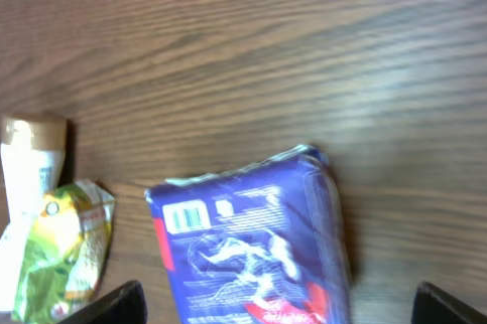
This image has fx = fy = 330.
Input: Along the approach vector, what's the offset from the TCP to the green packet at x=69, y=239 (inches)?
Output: 6 in
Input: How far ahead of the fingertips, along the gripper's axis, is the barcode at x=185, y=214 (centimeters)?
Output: 11 cm
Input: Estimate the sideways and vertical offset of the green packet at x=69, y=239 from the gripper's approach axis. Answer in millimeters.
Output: left by 176 mm / down by 89 mm
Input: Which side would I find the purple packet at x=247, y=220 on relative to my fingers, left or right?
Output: left
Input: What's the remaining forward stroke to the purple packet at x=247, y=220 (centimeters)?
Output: 10 cm
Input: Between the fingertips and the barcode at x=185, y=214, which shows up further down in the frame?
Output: the fingertips
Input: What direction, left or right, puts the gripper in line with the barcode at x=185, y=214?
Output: left
